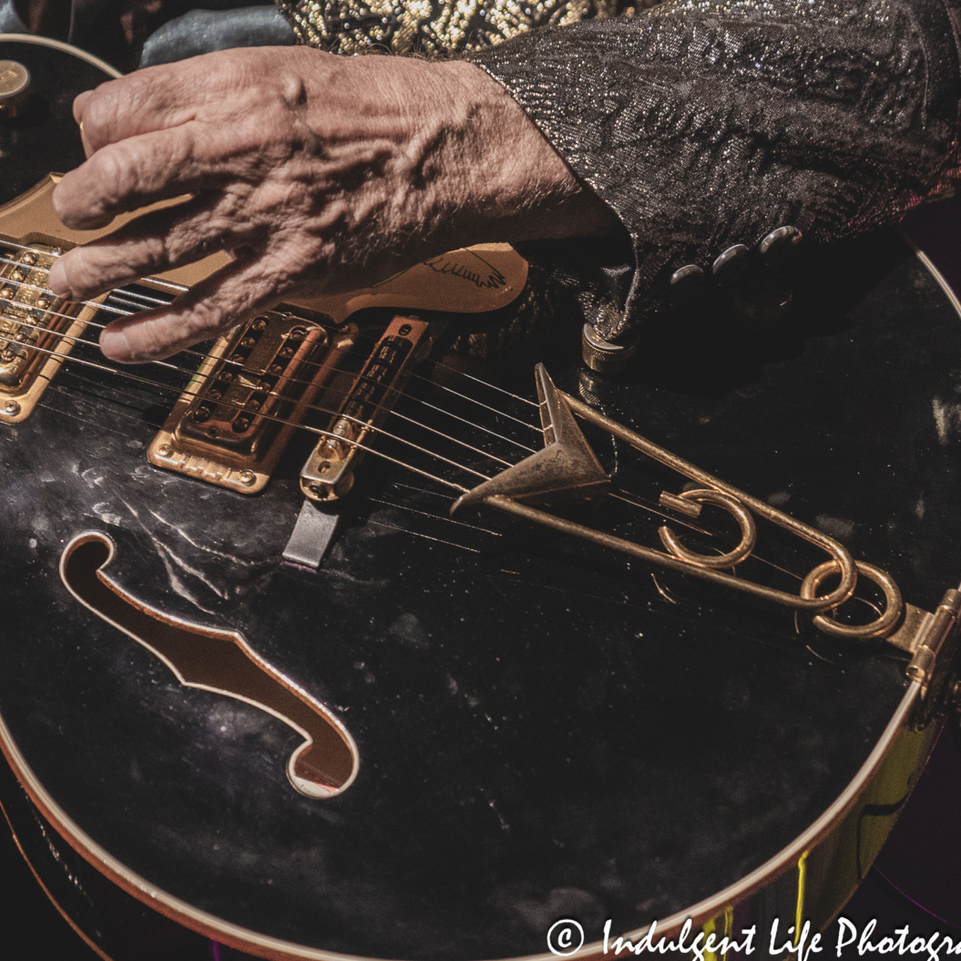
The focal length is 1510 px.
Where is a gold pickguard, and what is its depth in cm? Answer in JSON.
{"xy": [404, 287], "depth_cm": 70.8}
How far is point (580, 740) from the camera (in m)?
0.59
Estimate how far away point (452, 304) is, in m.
0.71
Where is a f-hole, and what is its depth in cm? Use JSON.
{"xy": [218, 670], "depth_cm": 63.6}
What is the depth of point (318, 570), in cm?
63.8
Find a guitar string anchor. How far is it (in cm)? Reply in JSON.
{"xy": [592, 483], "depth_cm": 63.2}
